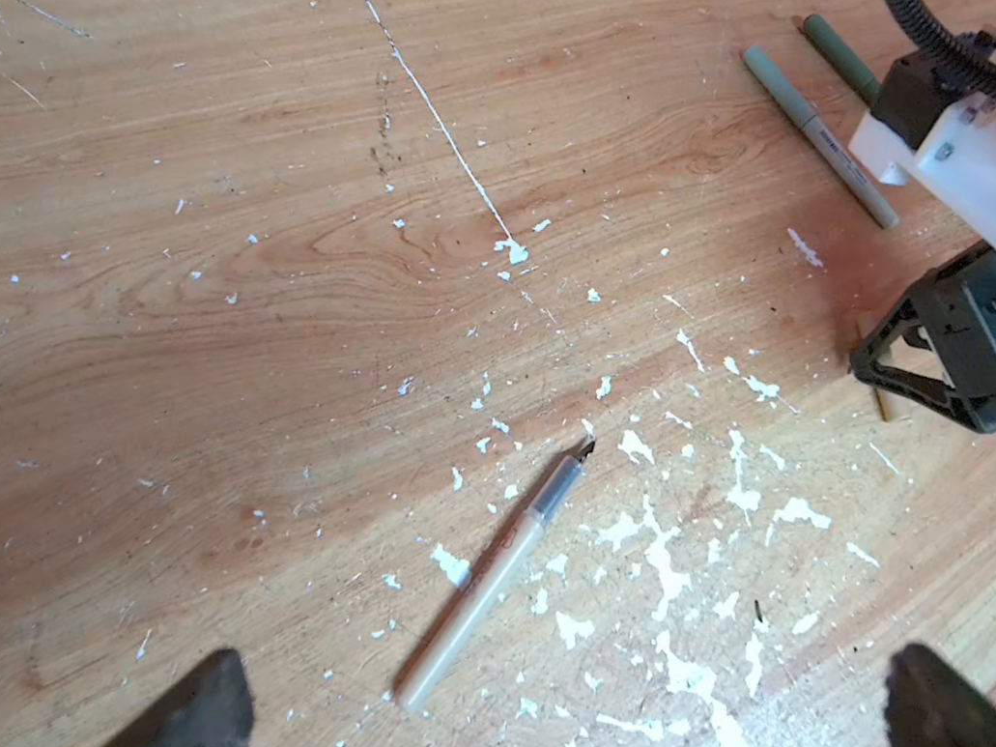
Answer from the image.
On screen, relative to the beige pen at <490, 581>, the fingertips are lower.
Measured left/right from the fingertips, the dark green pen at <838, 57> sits 18.9 cm to the right.
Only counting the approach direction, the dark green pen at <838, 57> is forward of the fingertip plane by 40.0 cm.
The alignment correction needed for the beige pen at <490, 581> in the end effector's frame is 2.8 cm to the left and 12.3 cm down.
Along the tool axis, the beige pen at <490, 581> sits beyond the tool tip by 12.9 cm.
